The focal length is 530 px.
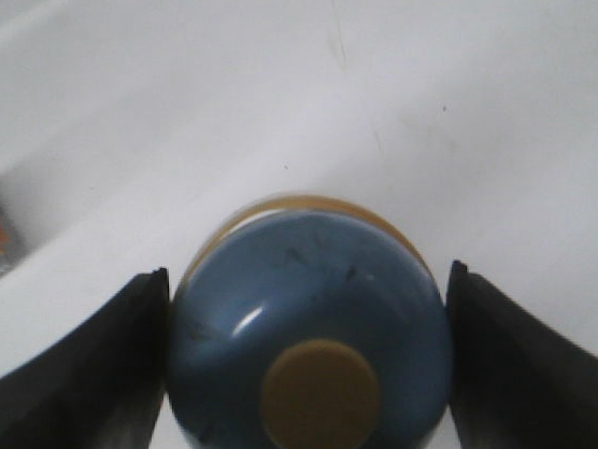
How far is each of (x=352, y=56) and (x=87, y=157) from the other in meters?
0.130

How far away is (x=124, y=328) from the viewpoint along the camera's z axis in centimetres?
9.2

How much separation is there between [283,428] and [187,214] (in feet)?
0.511

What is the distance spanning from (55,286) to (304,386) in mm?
171

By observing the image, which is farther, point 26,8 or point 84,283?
point 26,8

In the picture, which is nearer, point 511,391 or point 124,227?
point 511,391

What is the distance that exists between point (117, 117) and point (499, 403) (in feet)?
0.664

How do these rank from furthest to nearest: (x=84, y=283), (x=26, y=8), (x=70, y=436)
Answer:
(x=26, y=8) > (x=84, y=283) > (x=70, y=436)

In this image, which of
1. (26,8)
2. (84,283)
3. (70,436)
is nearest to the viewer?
(70,436)

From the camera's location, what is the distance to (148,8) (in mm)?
248

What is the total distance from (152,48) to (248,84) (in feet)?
0.158

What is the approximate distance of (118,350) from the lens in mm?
90

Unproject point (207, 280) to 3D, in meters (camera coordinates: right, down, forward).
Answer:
(-0.017, 0.010, 0.096)

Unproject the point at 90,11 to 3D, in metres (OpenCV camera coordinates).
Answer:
(-0.098, -0.100, 0.246)

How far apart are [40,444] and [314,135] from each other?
0.188m

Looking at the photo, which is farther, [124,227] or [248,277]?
[124,227]

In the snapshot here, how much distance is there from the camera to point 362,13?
0.252 m

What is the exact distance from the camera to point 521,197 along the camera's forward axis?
0.789 feet

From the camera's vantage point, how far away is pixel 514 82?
25.0cm

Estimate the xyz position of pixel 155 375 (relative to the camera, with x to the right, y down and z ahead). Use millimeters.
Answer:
(-28, 30, 108)

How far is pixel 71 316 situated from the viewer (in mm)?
222

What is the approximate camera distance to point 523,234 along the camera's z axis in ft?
0.779

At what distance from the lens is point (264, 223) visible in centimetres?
10.0
